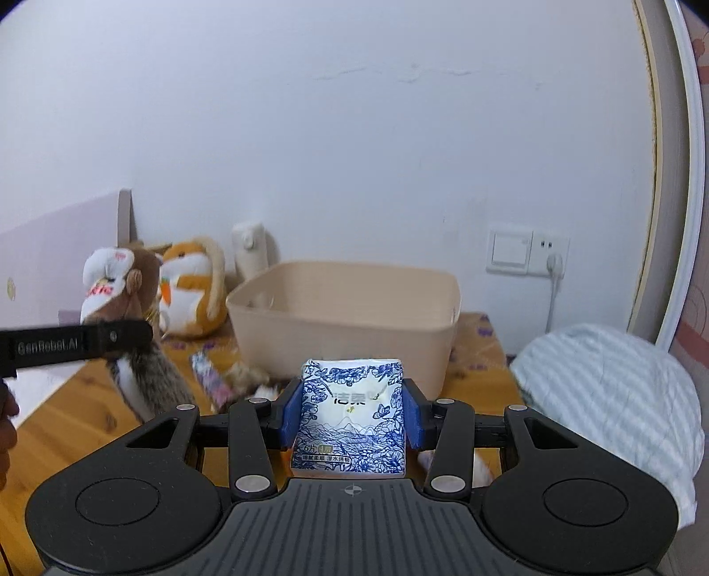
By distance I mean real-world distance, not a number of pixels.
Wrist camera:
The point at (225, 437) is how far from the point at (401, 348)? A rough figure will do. 27 centimeters
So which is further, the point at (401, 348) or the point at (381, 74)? the point at (381, 74)
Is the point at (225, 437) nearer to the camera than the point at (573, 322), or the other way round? the point at (225, 437)
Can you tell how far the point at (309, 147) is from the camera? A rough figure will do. 55 centimeters
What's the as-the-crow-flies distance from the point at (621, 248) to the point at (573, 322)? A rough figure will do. 20 centimeters
